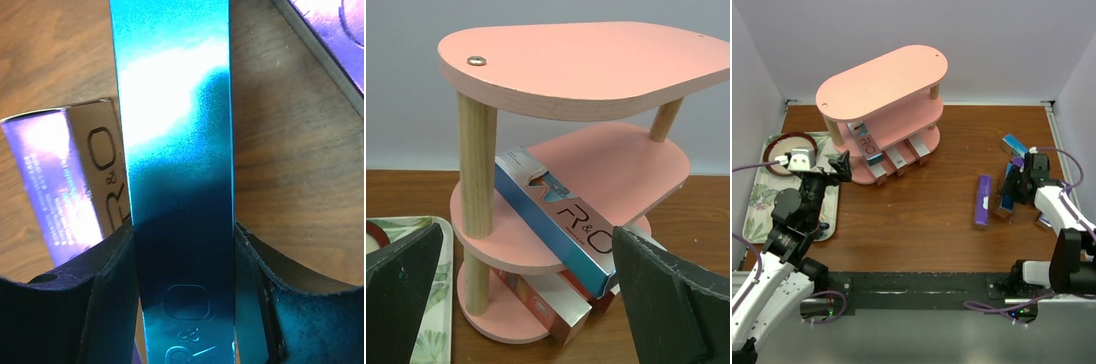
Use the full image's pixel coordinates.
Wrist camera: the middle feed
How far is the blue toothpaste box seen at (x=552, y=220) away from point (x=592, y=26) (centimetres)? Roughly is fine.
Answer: Around 24 centimetres
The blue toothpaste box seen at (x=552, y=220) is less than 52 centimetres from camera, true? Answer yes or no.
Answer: Yes
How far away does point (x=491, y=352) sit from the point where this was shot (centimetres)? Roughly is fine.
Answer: Around 39 centimetres
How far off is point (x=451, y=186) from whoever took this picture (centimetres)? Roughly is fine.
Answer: Around 63 centimetres
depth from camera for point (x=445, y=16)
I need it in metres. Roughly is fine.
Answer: Around 0.52 metres
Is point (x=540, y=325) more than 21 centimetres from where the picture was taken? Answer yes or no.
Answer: Yes
